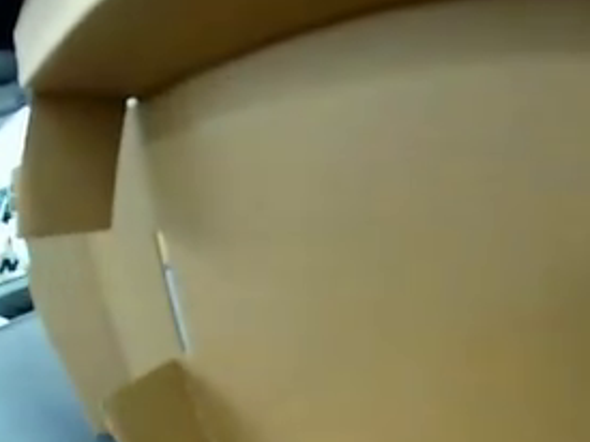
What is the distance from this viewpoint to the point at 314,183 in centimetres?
10.6

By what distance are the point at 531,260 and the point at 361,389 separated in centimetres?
5.6

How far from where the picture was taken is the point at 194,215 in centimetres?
13.6

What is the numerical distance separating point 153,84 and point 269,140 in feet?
0.15

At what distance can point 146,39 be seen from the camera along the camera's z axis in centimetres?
10.1

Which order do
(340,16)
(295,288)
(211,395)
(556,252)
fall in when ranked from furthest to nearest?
(211,395) → (295,288) → (340,16) → (556,252)

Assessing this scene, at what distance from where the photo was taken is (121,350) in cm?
18.2

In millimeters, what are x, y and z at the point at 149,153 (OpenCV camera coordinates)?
(-49, -25, 146)

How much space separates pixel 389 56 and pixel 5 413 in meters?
0.30

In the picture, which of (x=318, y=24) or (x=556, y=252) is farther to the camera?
(x=318, y=24)

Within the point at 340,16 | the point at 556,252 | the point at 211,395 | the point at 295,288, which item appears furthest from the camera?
the point at 211,395

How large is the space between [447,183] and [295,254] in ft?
0.14

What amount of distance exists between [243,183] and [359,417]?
0.07m

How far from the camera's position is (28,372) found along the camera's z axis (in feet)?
1.05

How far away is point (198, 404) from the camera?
15.6 cm

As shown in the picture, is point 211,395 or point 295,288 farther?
point 211,395

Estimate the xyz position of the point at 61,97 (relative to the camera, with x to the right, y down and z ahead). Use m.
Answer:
(-0.071, -0.043, 0.122)

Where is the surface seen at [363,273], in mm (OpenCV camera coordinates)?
(16, 12, 101)

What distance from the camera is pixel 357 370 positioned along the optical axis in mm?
108

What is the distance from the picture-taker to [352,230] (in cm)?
10.1

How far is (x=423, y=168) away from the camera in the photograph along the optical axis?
88 millimetres

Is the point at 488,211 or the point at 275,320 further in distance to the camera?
the point at 275,320

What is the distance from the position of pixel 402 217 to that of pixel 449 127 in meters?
0.02
